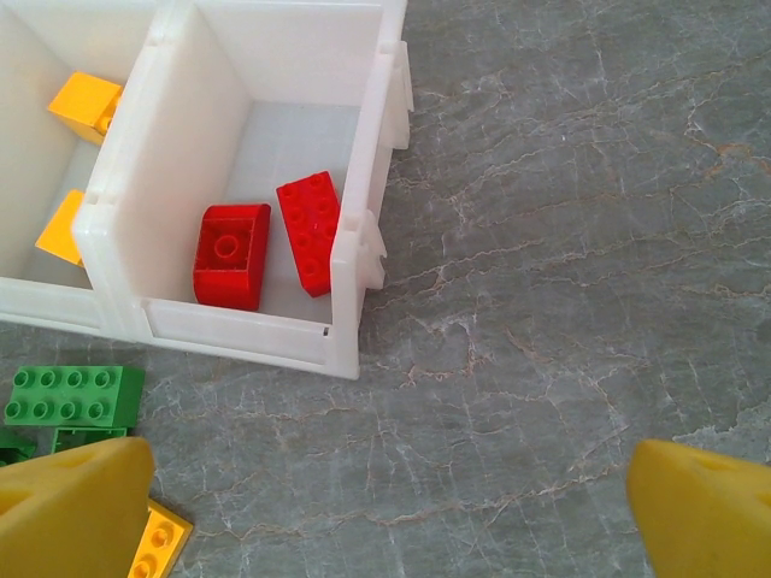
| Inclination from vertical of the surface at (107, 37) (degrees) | 3 degrees |
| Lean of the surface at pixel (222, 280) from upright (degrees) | 59 degrees |
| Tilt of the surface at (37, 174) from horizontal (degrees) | 89 degrees |
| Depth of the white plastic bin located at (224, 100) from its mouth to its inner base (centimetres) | 8 centimeters |
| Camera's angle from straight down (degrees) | 19 degrees |
